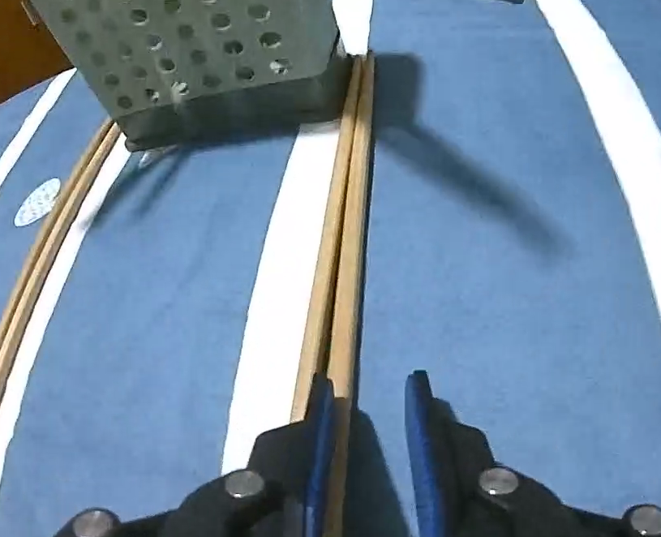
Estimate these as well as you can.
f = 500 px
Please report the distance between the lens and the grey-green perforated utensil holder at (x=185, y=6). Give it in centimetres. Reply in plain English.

Estimated at 18.4 cm.

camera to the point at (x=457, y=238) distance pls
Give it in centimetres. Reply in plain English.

The depth is 16.5 cm.

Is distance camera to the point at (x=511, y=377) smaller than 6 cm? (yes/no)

no

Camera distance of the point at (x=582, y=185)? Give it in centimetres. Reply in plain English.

It's about 16.3 cm away.

